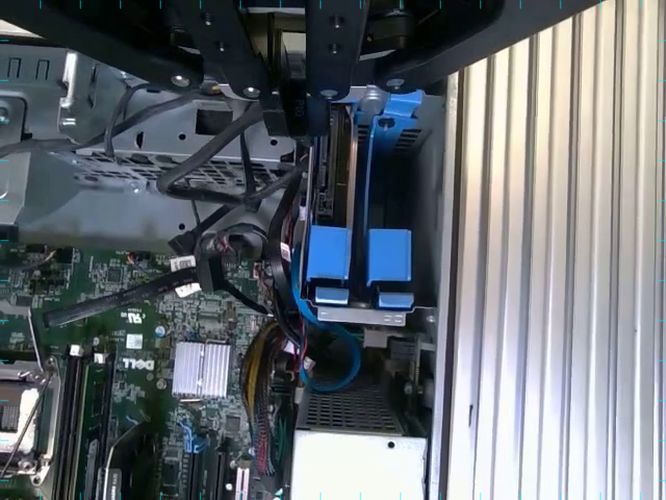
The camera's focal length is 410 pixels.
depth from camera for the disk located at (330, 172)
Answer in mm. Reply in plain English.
The z-distance from the camera to the disk located at (330, 172) is 215mm.
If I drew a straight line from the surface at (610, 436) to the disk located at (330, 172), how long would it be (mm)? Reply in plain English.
From the surface at (610, 436) to the disk located at (330, 172) it is 339mm.
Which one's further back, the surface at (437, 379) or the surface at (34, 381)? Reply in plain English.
In this photo, of the surface at (437, 379) and the surface at (34, 381), the more distant one is the surface at (34, 381).
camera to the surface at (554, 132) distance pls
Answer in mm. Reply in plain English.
The surface at (554, 132) lies at roughly 368mm from the camera.
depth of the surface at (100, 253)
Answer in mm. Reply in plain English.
Measured from the camera, the surface at (100, 253) is 342mm away.
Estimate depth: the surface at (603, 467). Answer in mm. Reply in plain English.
The surface at (603, 467) sits 346mm from the camera.
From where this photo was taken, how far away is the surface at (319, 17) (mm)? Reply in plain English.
The camera sees the surface at (319, 17) at a depth of 79mm.
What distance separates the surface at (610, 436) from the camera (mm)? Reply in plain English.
Relative to the camera, the surface at (610, 436) sits at a depth of 347mm.
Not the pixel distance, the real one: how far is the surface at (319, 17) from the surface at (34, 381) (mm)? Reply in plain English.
The surface at (319, 17) and the surface at (34, 381) are 375mm apart.
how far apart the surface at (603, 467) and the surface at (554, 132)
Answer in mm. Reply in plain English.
The estimated distance from the surface at (554, 132) to the surface at (603, 467) is 292mm.
